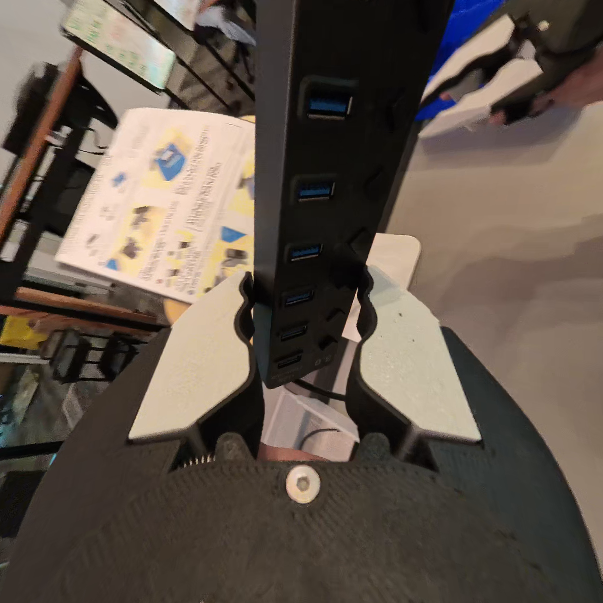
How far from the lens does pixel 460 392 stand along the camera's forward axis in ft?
0.227

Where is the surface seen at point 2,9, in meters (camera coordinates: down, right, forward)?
(-2.908, -2.967, 2.701)

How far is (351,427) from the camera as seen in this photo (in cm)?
43.9

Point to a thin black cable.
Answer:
(318, 390)

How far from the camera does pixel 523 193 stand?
430 mm

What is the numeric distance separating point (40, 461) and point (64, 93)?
419.1 centimetres

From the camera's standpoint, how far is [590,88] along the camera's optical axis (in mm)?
251

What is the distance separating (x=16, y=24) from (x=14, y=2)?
0.632ft

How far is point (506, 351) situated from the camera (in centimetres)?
39.6

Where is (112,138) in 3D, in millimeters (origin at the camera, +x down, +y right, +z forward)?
(-2113, -2436, 3531)

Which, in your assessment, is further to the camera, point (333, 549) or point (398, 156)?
point (398, 156)

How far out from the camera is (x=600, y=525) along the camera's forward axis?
0.309 meters

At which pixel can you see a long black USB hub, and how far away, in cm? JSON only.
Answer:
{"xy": [332, 144], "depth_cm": 7.5}

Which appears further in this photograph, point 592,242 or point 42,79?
point 42,79

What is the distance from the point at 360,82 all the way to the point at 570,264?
18.74 inches

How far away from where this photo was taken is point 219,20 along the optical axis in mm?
2219

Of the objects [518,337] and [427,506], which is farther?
[518,337]

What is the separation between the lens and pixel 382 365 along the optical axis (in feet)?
0.251

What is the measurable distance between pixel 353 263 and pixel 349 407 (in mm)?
59
